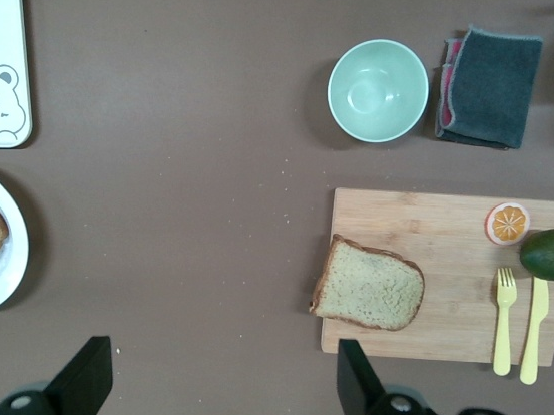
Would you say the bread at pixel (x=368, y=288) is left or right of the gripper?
For the bread at pixel (x=368, y=288), it's right.
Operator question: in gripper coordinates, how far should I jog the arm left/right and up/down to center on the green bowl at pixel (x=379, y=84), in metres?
You'd move 0.176 m to the right and 0.178 m up.
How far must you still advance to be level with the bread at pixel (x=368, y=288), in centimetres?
About 35.3 cm.
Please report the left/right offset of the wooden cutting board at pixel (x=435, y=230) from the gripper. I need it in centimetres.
26.2 cm to the right, more or less.
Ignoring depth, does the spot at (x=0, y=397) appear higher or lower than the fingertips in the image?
The spot at (x=0, y=397) is lower in the image.
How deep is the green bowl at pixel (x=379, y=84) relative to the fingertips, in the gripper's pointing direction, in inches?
Approx. 14.1 in.
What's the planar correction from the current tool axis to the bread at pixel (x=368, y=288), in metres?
Aligning the claw with the bread at pixel (x=368, y=288) in the end effector's frame takes 0.170 m to the right and 0.092 m down.
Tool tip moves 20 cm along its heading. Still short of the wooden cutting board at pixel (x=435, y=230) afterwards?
Yep
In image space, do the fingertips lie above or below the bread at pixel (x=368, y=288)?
In the image, the fingertips are below the bread at pixel (x=368, y=288).
